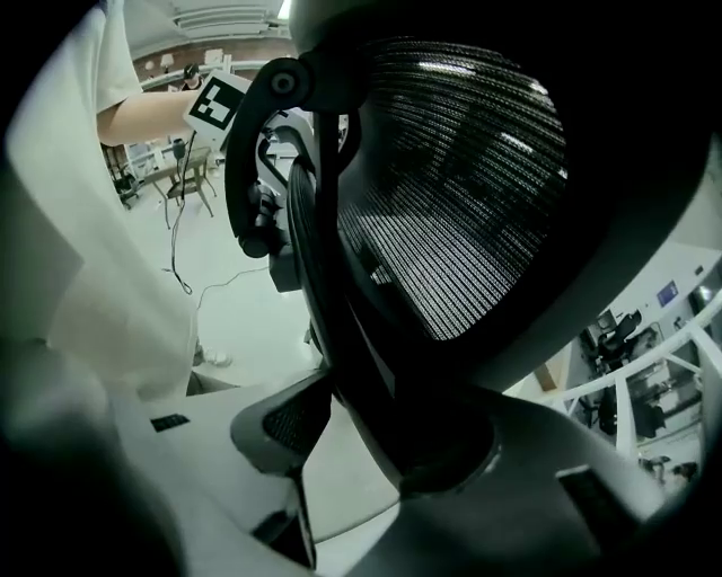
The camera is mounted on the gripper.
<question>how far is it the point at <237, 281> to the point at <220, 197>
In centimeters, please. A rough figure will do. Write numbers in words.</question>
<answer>one hundred forty-three centimetres</answer>
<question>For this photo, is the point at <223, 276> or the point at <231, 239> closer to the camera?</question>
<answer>the point at <223, 276></answer>
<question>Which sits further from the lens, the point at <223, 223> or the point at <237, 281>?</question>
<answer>the point at <223, 223></answer>
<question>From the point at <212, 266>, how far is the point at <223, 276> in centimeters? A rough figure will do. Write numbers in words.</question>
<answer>eighteen centimetres</answer>
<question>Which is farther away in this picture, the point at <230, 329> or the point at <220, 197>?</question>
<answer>the point at <220, 197></answer>
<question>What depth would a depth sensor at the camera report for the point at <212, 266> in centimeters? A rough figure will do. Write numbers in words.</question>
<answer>one hundred eighteen centimetres</answer>
